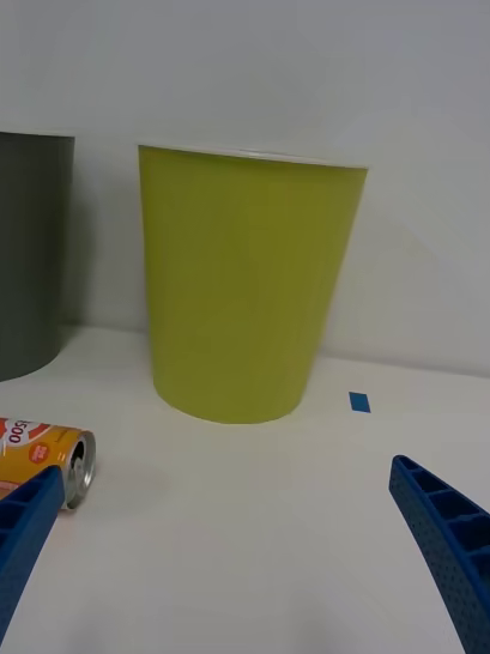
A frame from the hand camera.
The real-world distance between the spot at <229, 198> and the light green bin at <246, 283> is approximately 7 cm.
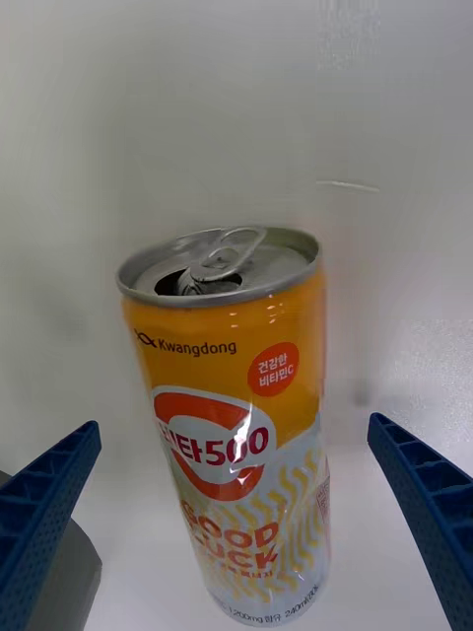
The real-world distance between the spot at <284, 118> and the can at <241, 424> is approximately 8 cm.
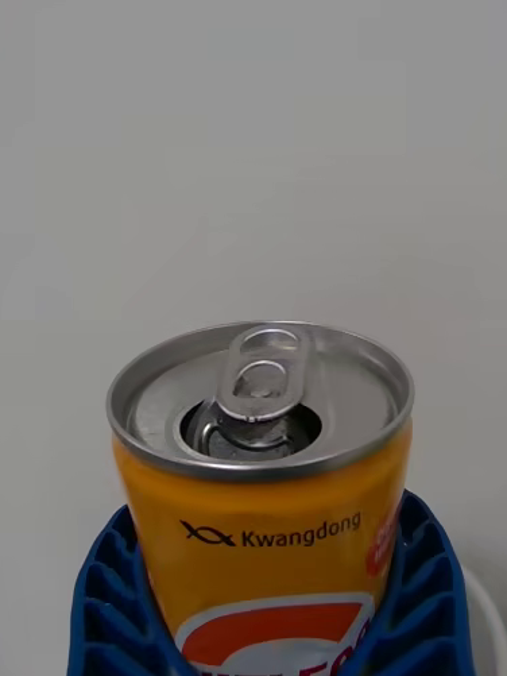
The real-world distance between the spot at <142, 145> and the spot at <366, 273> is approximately 14 cm.
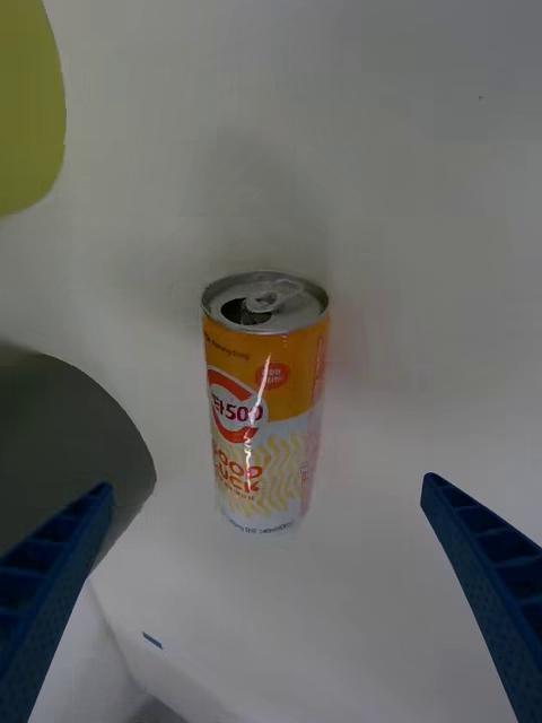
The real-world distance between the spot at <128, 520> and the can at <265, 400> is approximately 23 cm.
